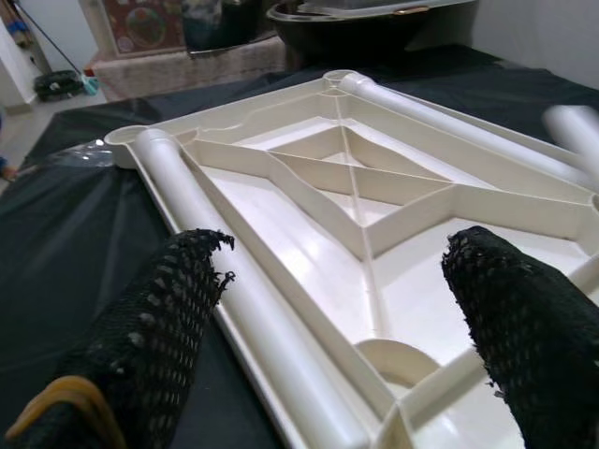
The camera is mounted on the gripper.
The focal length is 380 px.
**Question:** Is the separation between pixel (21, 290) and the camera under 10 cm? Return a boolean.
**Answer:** False

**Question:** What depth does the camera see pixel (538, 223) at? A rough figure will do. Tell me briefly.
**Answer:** Pixel (538, 223) sits about 26 cm away.

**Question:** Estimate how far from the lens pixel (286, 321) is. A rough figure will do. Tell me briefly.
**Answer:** Maybe 20 cm.

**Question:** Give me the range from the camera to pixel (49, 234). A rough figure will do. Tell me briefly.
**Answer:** Roughly 36 cm from the viewpoint.

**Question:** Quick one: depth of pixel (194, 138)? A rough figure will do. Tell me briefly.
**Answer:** Around 41 cm.

